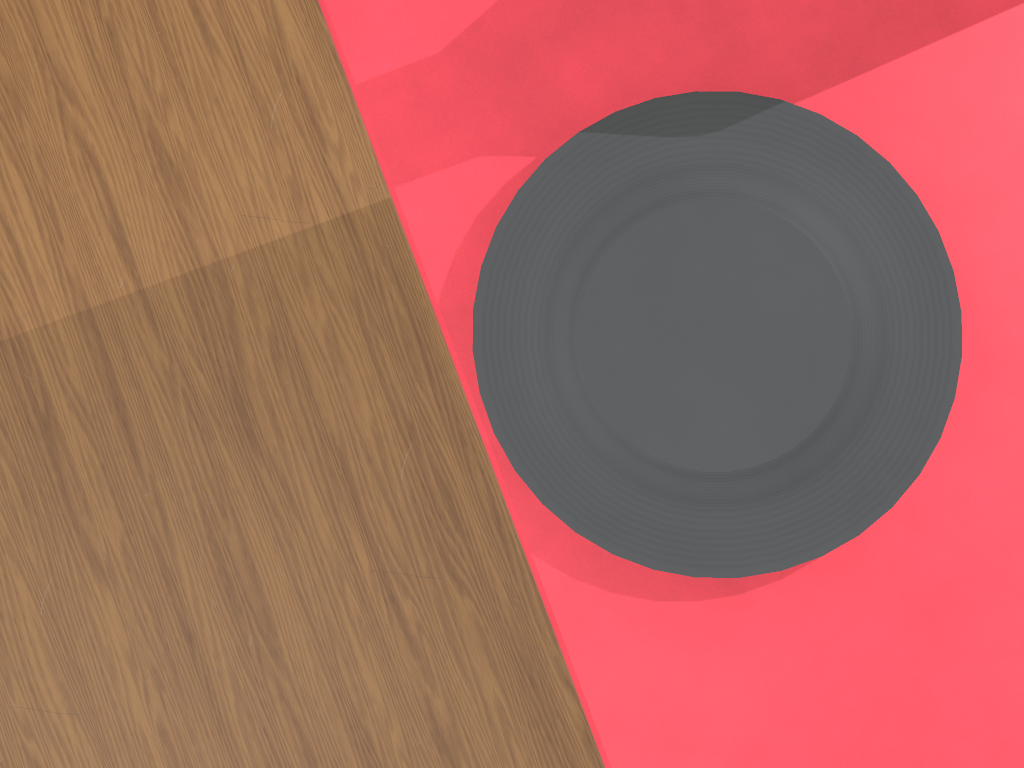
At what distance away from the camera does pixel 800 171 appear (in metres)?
0.75

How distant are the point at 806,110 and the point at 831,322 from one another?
8.0cm

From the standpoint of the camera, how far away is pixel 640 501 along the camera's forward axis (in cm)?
73.9

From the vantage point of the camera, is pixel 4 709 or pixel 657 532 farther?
pixel 4 709

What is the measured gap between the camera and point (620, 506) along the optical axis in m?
0.74

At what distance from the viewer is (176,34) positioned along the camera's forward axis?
5.261 feet

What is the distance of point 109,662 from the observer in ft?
5.12

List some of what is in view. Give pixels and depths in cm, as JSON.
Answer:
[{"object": "plate", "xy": [717, 334], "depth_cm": 75.2}]

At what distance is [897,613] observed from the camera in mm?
747

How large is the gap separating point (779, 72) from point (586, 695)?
248mm

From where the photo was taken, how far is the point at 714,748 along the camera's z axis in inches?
29.23

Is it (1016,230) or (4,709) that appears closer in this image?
(1016,230)

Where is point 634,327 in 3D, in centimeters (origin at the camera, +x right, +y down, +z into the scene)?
(4.6, -2.1, 75.2)

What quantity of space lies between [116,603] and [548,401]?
0.90 metres

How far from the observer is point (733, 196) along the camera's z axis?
75.5cm

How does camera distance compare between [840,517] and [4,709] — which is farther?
[4,709]

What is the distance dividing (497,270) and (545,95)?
7.3 cm

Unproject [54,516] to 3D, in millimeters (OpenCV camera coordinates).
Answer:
(-359, 104, 1570)
